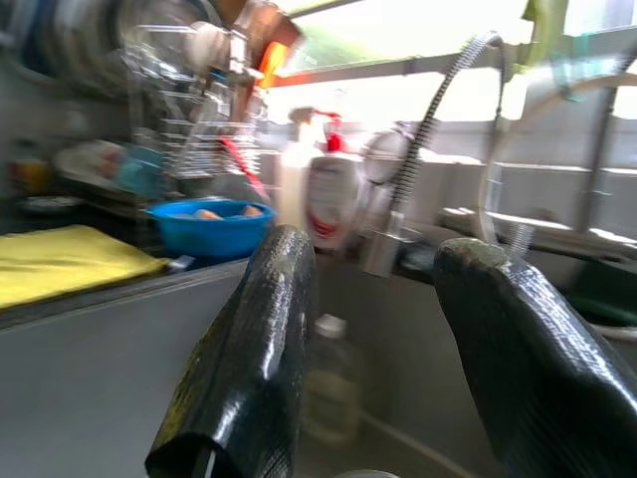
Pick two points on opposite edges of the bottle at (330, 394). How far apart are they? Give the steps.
Real span ≈ 17.0 cm
Opposite edges: (330, 316), (330, 444)
Span in pixels = 444 - 316 = 128 px
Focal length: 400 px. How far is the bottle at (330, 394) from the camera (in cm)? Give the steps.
Depth = focal length × real span / span in pixels = 400 × 17.0 / 128 = 53.1 cm
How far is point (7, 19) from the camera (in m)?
0.854
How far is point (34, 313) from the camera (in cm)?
34.2
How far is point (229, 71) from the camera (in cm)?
62.8
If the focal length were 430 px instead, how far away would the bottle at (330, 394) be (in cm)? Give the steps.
Depth = focal length × real span / span in pixels = 430 × 17.0 / 128 = 57.1 cm
